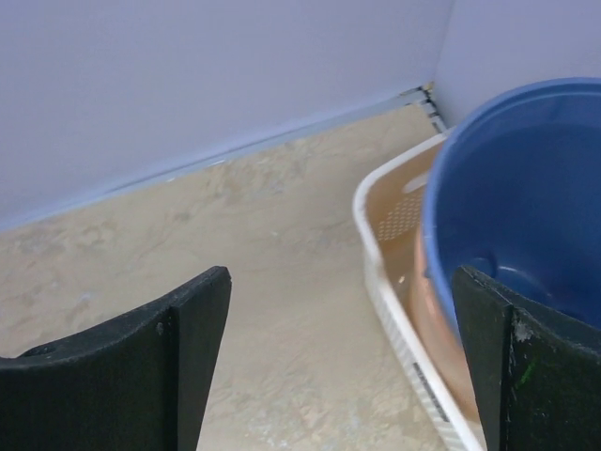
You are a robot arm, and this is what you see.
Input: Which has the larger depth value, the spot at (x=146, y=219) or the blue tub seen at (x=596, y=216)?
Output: That's the spot at (x=146, y=219).
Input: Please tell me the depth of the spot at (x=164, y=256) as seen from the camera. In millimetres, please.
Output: About 571 millimetres.
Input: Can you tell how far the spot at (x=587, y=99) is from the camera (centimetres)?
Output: The spot at (x=587, y=99) sits about 27 centimetres away.
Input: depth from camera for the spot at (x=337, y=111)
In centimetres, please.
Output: Roughly 65 centimetres from the viewpoint.
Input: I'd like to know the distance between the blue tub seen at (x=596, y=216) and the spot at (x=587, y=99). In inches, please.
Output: It's about 5 inches.
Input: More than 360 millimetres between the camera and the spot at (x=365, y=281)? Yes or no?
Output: Yes
